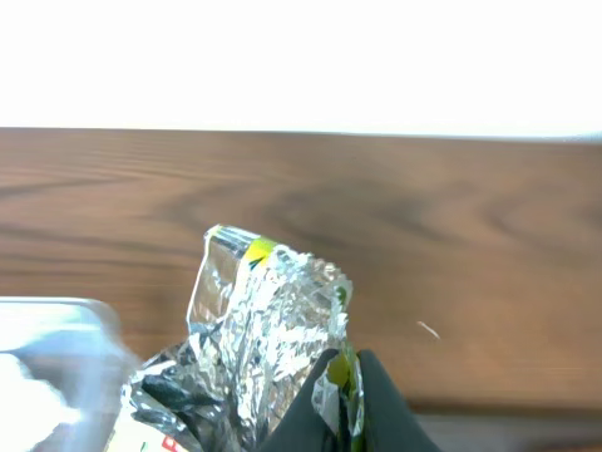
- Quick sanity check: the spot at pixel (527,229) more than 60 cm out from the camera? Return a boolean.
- False
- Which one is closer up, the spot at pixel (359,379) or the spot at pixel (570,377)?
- Pretty sure it's the spot at pixel (359,379).
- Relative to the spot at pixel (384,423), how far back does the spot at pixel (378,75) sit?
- About 30.3 cm further away.
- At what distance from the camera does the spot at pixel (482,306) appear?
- Looks like 32.5 cm.
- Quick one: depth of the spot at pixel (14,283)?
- Looks like 35.1 cm.
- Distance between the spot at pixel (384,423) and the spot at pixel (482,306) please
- My estimate is 30.2 cm.
